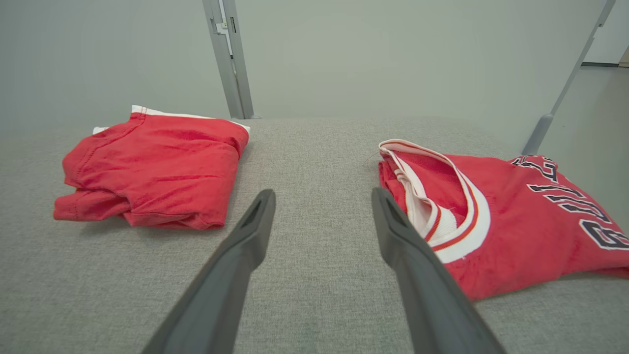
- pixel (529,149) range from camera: 82.3 centimetres
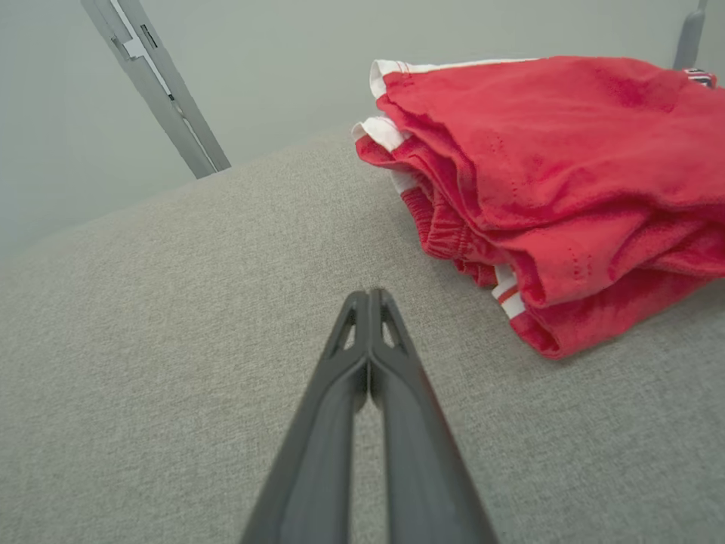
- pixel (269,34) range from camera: 60.4 centimetres
